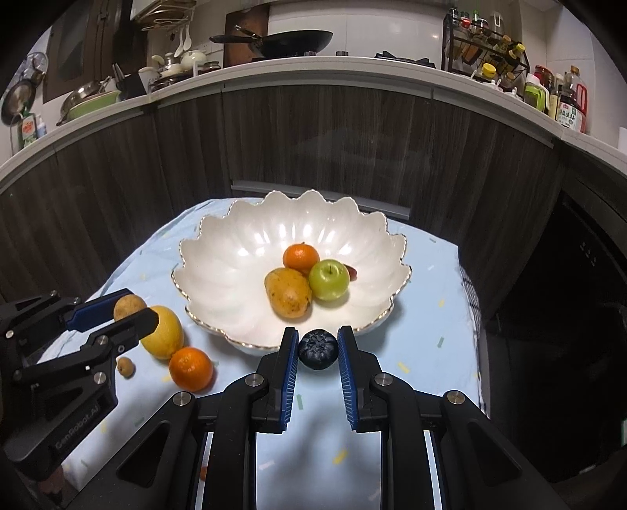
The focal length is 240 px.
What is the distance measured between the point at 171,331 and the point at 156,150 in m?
0.917

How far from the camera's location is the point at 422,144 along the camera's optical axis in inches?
19.26

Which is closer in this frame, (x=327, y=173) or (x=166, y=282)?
(x=166, y=282)

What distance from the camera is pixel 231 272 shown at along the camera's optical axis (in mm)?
324

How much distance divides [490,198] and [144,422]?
0.796 meters

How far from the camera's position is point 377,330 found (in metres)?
0.266

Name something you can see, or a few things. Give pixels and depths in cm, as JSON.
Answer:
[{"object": "dark blue fruit", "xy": [317, 349], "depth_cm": 11.0}]

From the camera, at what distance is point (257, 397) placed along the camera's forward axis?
0.072m

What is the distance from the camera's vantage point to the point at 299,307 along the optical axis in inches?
9.97

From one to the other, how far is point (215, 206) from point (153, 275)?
22.3 cm

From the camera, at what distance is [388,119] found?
480 mm

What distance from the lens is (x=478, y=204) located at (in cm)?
52.3

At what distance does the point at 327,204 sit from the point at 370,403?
0.342 meters

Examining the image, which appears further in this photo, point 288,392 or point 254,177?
point 254,177

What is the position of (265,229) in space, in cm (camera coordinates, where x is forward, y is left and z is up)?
(37.7, 8.3, 6.6)

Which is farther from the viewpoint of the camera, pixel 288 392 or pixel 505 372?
pixel 505 372

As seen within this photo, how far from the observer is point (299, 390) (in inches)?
8.39

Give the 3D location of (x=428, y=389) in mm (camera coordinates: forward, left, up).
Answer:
(205, -113, -120)
